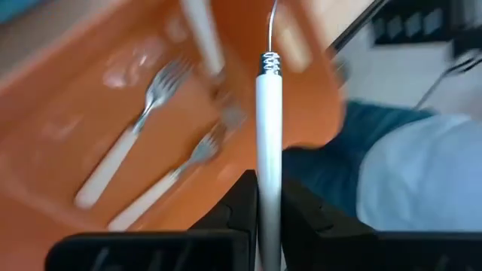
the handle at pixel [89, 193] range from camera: 24.3 centimeters
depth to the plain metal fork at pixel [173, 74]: 25.7 centimeters
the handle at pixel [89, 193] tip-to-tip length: 9.2 centimeters
